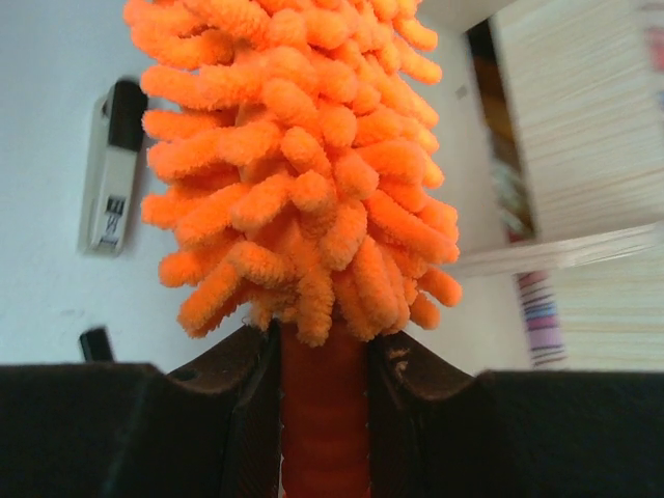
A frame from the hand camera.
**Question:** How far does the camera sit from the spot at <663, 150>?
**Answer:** About 24.5cm

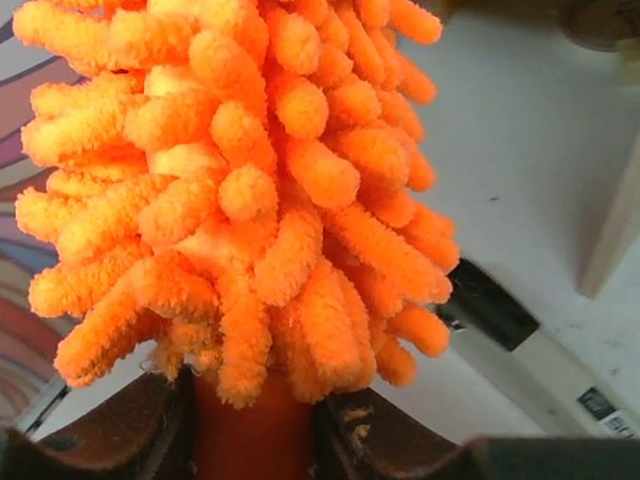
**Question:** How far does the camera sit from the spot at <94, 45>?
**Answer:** About 8.7cm

